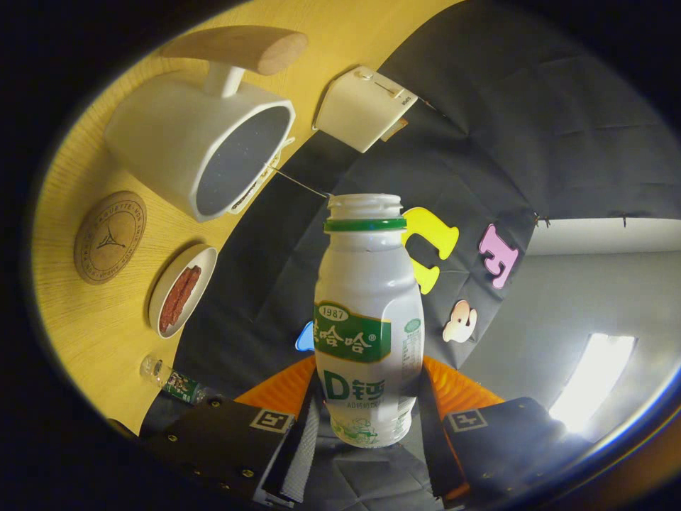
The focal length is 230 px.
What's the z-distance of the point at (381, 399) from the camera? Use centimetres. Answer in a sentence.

The distance from the camera to the point at (381, 399) is 9.4 centimetres.

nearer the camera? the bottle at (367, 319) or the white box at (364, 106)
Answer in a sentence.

The nearer to the camera, of the bottle at (367, 319) and the white box at (364, 106), is the bottle.

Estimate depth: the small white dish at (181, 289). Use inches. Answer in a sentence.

In camera coordinates, the small white dish at (181, 289) has a depth of 12.9 inches.

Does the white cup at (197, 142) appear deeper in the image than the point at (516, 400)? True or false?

True

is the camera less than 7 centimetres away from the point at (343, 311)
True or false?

False

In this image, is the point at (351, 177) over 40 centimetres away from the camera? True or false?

True

